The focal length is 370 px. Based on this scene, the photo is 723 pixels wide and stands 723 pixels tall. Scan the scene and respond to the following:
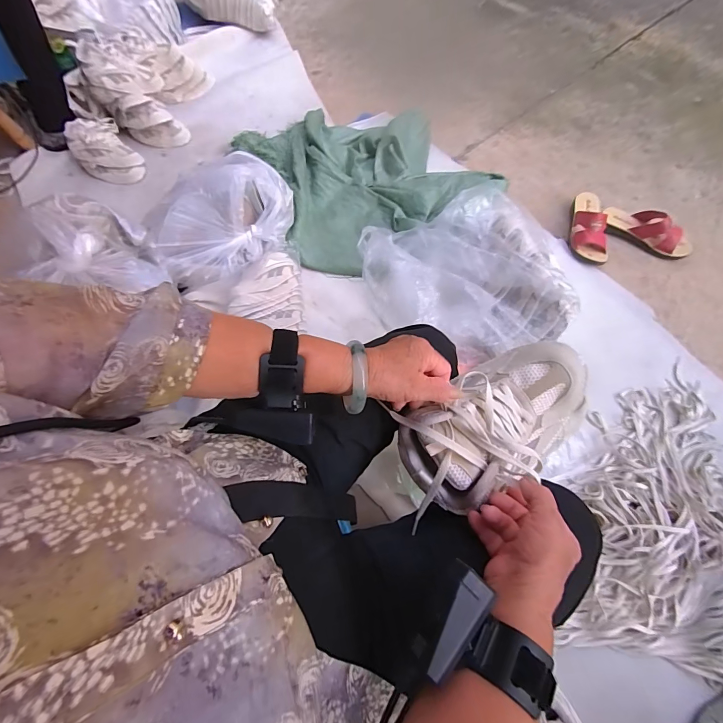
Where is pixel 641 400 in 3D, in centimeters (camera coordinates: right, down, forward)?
(62.5, 8.6, 81.7)

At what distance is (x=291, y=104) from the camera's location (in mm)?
1245

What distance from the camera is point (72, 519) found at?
0.147 m

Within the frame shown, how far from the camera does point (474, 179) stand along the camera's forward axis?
106.9 centimetres

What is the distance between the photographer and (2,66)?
1000 millimetres

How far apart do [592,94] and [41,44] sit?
5.857ft

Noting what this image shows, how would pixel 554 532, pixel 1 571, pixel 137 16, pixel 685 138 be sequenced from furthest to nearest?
1. pixel 137 16
2. pixel 685 138
3. pixel 554 532
4. pixel 1 571

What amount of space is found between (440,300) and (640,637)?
2.280ft

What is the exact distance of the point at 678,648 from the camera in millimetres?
626

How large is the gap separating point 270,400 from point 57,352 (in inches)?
5.81

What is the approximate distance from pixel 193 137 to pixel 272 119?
10.79 inches

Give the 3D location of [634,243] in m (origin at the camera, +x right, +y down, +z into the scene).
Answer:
(0.731, -0.315, 0.978)

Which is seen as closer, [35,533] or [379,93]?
[35,533]

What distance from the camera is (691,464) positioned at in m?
0.747

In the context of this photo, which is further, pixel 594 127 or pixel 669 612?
pixel 594 127

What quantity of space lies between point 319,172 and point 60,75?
949mm

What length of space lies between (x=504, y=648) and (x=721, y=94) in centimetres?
189.0

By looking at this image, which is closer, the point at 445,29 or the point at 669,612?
the point at 669,612

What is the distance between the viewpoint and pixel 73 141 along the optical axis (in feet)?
3.593

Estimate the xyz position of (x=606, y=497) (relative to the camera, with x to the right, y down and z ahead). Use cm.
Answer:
(47.4, 26.4, 70.6)

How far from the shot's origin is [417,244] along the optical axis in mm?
869

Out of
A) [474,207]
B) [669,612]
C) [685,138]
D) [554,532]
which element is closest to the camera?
[554,532]

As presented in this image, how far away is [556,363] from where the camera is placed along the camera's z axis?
0.379 metres
